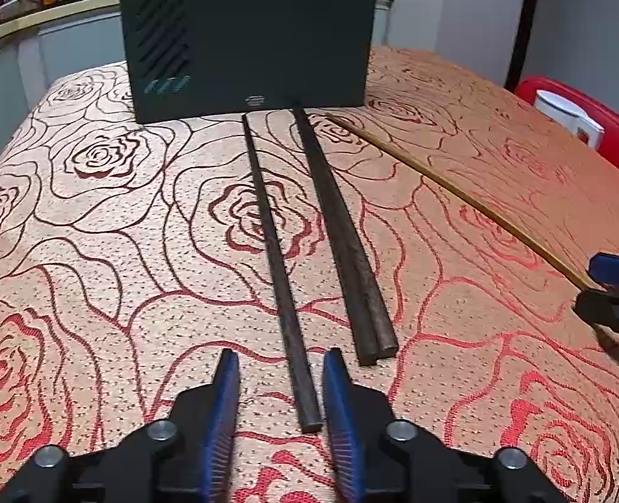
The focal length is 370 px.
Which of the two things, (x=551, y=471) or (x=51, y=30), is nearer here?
(x=551, y=471)

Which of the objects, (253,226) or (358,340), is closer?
(358,340)

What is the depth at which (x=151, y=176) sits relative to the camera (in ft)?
0.72

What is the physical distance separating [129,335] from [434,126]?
0.30 meters

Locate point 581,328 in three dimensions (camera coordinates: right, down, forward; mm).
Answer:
(144, 37, 155)

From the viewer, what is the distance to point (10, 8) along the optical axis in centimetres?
79.3

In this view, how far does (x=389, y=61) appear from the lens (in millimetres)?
506

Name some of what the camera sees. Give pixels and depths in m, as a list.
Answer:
- single dark chopstick [278, 268]: 0.164 m
- dark utensil holder [272, 49]: 0.274 m
- rose-patterned tablecloth [84, 243]: 0.169 m

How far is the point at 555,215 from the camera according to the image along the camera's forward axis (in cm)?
23.2

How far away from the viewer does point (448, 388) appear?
0.423ft

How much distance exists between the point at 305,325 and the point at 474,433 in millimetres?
79

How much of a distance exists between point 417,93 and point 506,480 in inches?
16.34

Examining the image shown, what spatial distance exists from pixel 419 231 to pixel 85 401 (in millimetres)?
178

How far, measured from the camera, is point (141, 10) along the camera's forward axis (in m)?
0.22

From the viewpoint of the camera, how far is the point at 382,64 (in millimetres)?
487

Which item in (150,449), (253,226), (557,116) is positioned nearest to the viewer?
(150,449)

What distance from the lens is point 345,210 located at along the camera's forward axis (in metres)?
0.20

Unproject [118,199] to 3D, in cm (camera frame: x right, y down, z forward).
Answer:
(-11.2, -3.2, 20.0)
